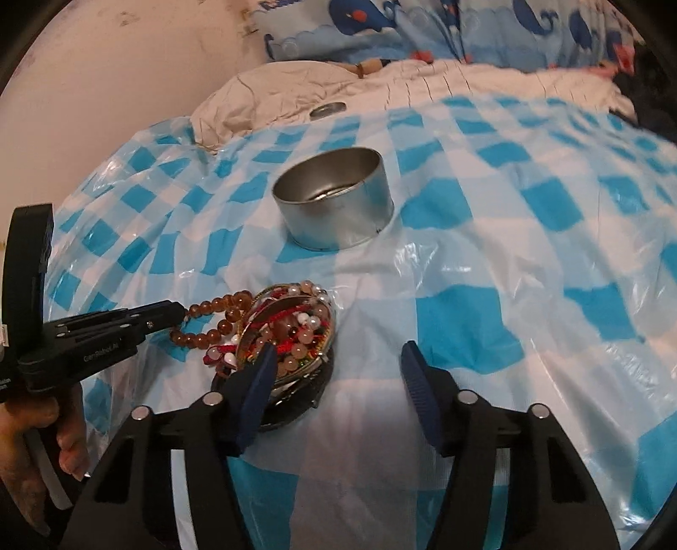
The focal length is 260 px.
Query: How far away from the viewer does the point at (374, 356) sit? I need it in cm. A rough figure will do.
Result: ~13 cm
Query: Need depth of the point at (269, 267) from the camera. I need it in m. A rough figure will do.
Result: ~0.22 m
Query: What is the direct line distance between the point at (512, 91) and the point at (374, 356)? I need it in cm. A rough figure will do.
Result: ~73 cm
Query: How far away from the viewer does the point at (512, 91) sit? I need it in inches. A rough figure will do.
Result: ~16 in
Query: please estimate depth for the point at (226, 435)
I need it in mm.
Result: ~62 mm
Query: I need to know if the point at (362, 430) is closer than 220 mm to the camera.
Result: yep
